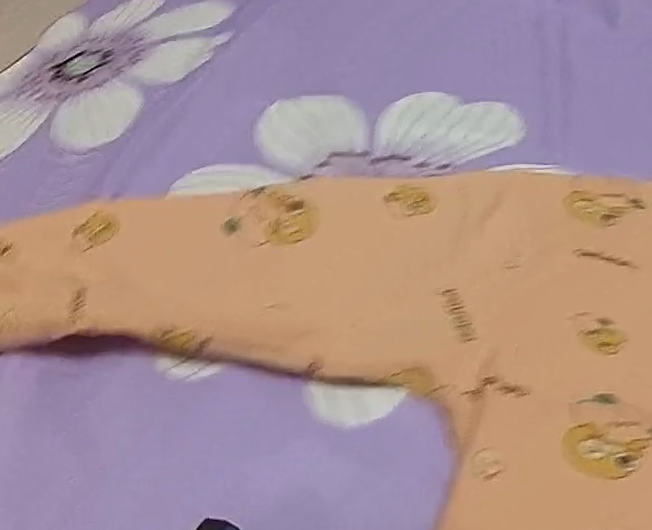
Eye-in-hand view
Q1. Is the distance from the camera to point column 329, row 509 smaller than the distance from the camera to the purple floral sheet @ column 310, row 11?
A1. Yes.

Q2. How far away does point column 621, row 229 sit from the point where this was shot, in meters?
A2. 0.317 meters.

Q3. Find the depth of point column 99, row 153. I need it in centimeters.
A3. 37.0 centimeters.

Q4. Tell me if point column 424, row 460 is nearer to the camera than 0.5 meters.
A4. Yes.

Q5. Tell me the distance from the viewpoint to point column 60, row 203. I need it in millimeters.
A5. 339 millimeters.

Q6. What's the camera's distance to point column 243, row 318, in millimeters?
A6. 267 millimeters.

